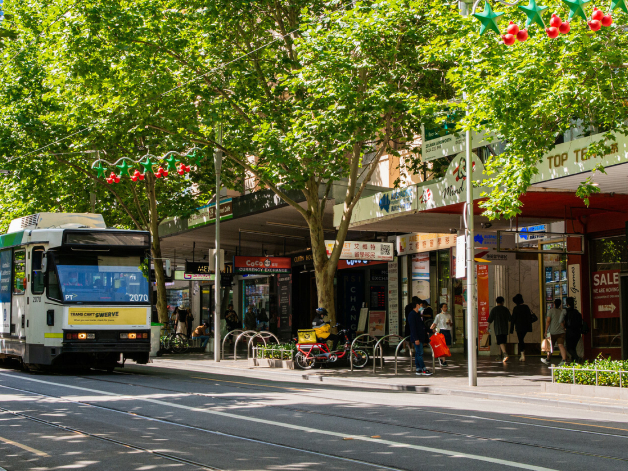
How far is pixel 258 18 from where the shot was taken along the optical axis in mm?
26621

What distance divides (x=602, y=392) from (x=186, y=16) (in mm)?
13364

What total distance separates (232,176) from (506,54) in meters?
18.1

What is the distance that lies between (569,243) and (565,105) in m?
10.4

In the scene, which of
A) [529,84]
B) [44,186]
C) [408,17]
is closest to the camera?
[529,84]

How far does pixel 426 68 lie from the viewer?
21699 mm

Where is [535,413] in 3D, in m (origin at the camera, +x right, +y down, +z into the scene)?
(3.39, 2.73, 14.44)

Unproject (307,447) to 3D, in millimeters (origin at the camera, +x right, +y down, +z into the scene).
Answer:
(-74, 2323, 10178)

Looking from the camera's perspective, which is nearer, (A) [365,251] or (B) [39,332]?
(B) [39,332]

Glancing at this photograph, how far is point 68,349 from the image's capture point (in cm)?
2031

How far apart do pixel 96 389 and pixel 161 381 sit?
2.66 meters

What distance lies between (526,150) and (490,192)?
2.09 meters

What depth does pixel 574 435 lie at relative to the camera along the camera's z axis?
11.5 metres

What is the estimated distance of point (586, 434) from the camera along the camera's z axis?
1172 centimetres

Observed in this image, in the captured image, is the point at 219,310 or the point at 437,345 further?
the point at 219,310

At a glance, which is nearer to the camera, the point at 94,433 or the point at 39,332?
the point at 94,433

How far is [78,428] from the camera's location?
1179 centimetres

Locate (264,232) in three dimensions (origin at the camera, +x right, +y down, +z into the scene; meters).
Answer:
(-2.10, -0.15, 38.69)

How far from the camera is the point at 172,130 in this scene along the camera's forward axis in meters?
27.5

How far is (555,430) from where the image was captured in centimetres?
1206

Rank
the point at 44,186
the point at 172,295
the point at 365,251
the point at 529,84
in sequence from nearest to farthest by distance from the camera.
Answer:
the point at 529,84
the point at 365,251
the point at 44,186
the point at 172,295

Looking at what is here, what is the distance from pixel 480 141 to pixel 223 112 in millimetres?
7755

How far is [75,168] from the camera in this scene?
3246 centimetres
